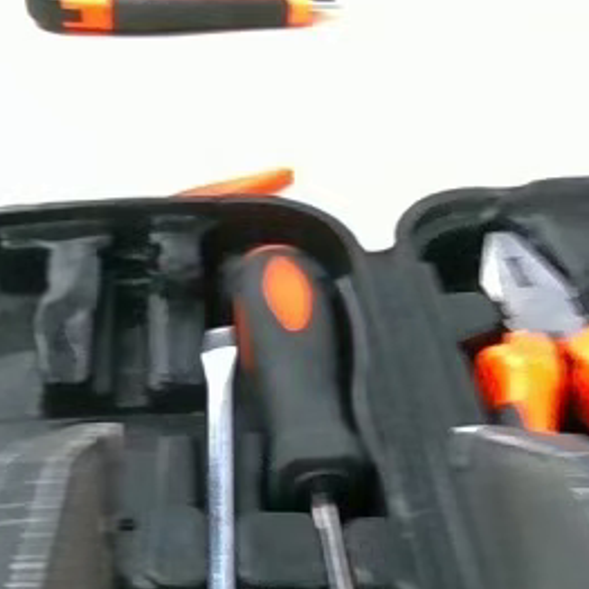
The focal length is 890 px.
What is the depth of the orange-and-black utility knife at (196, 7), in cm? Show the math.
Real span ~ 14.2 cm
Opposite edges: (27, 3), (322, 11)
Apparent span = sqrt((322 - 27)**2 + (11 - 3)**2) = 295 px
Distance = focal length * real span / apparent span = 890 * 14.2 / 295 = 42.8 cm
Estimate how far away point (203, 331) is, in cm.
23.9
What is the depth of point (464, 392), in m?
0.204
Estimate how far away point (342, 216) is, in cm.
30.5
